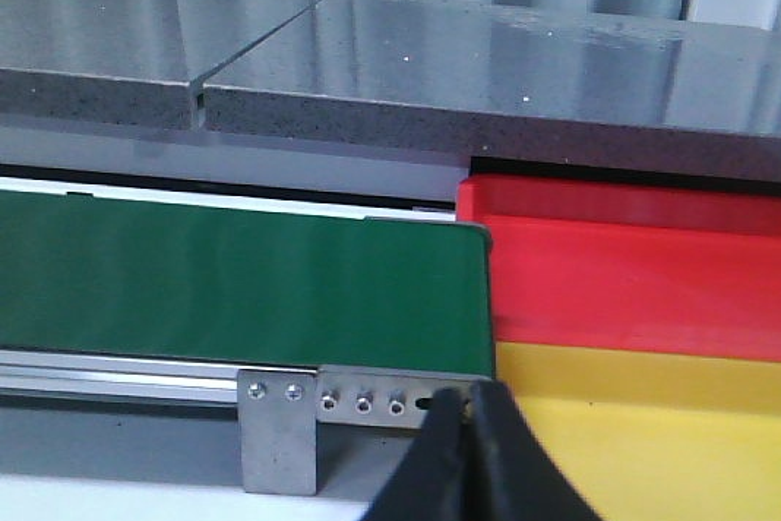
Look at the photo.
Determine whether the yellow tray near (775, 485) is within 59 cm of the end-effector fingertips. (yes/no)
yes
